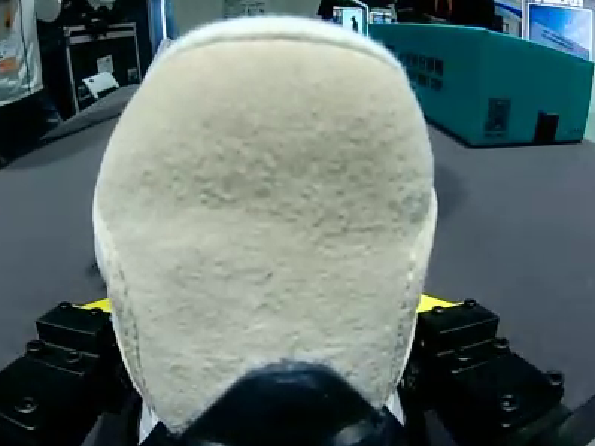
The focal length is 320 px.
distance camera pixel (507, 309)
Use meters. Its depth is about 0.140m.
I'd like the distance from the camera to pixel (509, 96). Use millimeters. The depth is 299mm.
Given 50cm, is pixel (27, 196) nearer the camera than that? Yes
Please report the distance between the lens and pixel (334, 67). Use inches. Somewhere near 1.9in.
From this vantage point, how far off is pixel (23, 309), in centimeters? 12.7cm or so.
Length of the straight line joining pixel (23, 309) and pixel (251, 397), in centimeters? 16.5cm or so.
